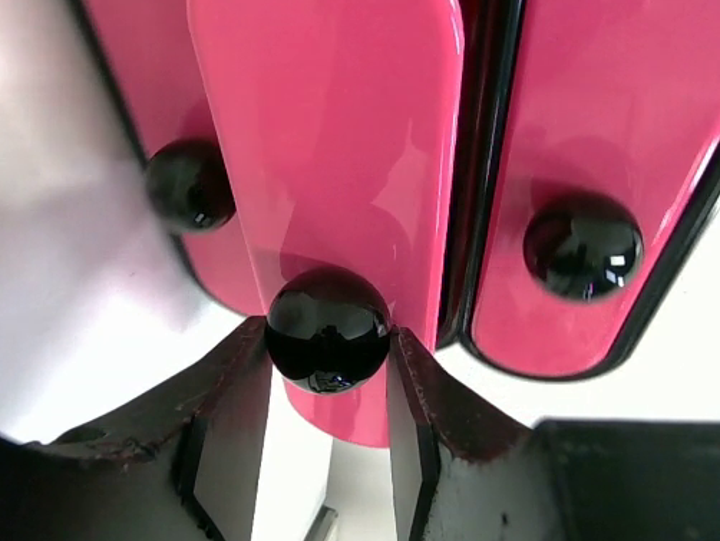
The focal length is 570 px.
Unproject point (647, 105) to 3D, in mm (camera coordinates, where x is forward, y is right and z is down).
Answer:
(134, 68, -39)

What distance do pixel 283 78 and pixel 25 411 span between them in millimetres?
132

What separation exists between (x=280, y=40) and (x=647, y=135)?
3.70 inches

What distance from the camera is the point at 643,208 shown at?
0.510 ft

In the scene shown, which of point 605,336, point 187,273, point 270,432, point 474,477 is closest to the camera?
point 474,477

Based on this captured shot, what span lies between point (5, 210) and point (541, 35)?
14.2cm

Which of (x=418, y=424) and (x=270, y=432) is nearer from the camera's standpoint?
(x=418, y=424)

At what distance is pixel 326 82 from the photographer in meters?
0.102

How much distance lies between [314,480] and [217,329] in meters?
0.339

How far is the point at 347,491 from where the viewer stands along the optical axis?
0.696 metres

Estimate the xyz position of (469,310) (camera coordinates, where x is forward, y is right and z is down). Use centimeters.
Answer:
(21.0, 4.1, 1.5)

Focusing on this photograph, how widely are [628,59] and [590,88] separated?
0.010m

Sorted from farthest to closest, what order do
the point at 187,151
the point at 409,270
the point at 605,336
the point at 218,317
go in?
the point at 218,317
the point at 605,336
the point at 187,151
the point at 409,270

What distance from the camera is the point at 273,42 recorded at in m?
0.100

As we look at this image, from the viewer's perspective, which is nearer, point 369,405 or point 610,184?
point 610,184

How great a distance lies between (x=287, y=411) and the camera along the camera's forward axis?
43.3 centimetres

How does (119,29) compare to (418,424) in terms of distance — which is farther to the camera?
(119,29)

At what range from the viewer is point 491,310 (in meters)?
0.205

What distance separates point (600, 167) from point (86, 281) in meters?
0.161

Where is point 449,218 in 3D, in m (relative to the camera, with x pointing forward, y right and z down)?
(0.179, 0.028, -0.016)

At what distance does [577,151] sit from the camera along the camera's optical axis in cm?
14.8

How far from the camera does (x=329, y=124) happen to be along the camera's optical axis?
0.353ft

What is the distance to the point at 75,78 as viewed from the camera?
16.3cm
